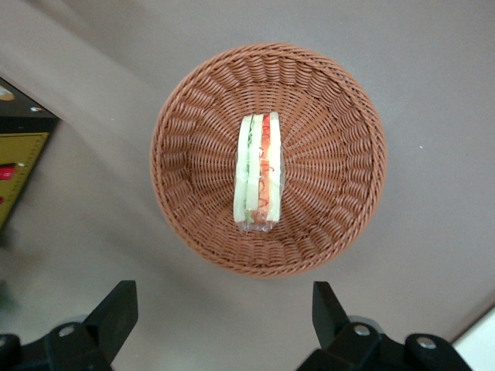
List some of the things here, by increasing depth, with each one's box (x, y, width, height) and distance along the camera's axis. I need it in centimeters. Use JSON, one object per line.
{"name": "wrapped sandwich", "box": [234, 112, 49, 120], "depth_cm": 32.7}
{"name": "black and yellow box", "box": [0, 78, 60, 155], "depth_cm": 38.1}
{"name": "brown wicker basket", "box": [151, 43, 235, 234], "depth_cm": 39.8}

